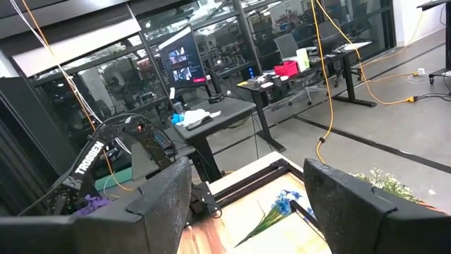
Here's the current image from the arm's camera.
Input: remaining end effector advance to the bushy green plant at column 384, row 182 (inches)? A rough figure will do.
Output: 10
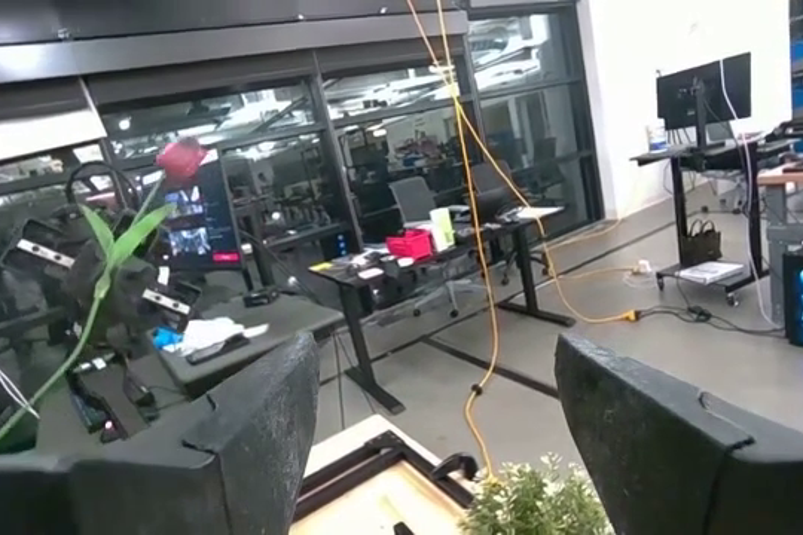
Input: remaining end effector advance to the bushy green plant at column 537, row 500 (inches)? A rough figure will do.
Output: 10
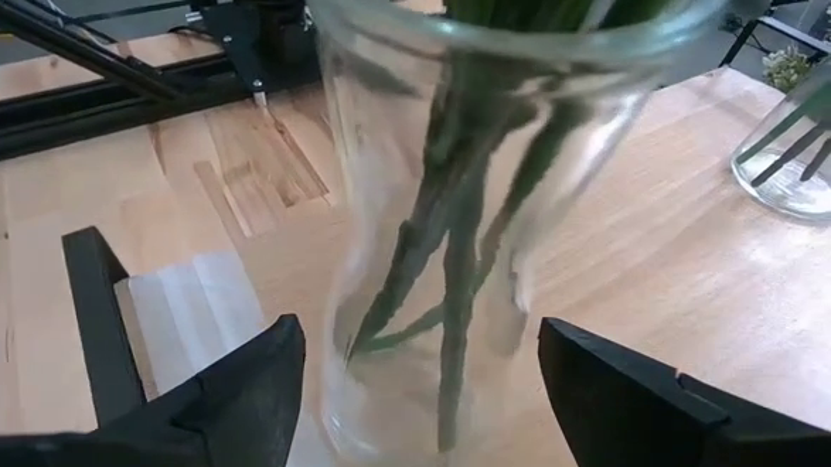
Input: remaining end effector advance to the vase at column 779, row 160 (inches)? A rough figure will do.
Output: 5
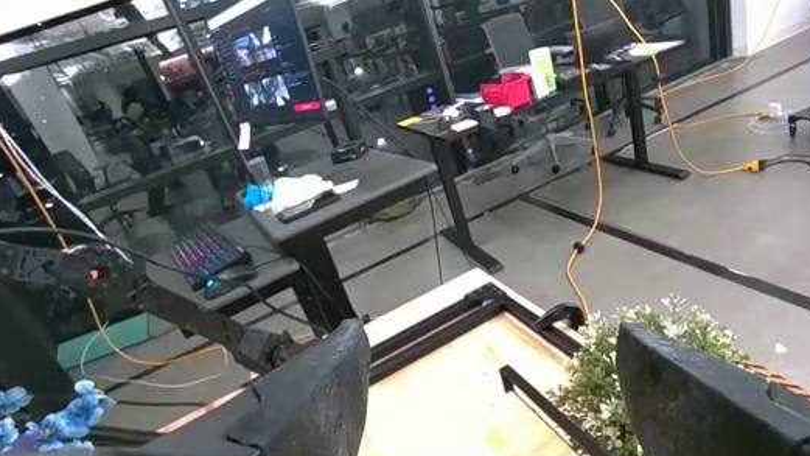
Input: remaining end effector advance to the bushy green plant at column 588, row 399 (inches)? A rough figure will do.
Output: 11
